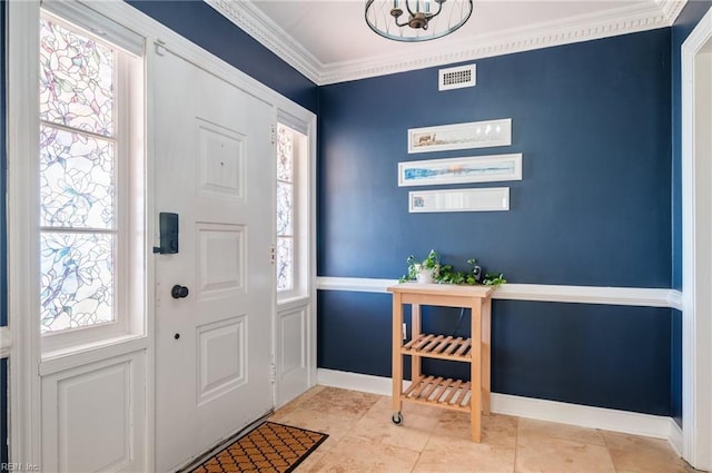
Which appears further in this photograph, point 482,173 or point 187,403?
point 482,173

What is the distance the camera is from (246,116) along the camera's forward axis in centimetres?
250

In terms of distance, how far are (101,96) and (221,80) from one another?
2.30ft

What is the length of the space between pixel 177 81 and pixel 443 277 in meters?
2.04

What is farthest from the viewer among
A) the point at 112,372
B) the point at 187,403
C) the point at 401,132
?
the point at 401,132

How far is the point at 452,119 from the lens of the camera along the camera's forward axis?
9.62ft

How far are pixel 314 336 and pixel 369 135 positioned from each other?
1.69m

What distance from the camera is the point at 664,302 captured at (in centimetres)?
243

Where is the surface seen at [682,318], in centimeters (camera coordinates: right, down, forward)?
(183, 46, 224)

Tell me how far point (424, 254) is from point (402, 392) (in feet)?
3.25

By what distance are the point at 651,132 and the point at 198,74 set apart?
270 cm

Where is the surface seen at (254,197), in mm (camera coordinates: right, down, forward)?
(-654, -250, 2572)

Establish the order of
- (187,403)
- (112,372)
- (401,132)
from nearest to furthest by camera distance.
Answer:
(112,372) < (187,403) < (401,132)

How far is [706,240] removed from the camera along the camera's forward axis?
6.80 feet

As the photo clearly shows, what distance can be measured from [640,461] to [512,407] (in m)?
0.75

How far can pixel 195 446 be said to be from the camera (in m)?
2.14

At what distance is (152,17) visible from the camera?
1898 millimetres

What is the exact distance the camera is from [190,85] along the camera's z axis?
211cm

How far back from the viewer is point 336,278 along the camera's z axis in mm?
3309

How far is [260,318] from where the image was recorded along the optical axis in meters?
2.65

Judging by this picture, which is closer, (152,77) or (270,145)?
(152,77)

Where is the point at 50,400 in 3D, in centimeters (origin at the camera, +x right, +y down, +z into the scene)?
(-115, 62, 151)
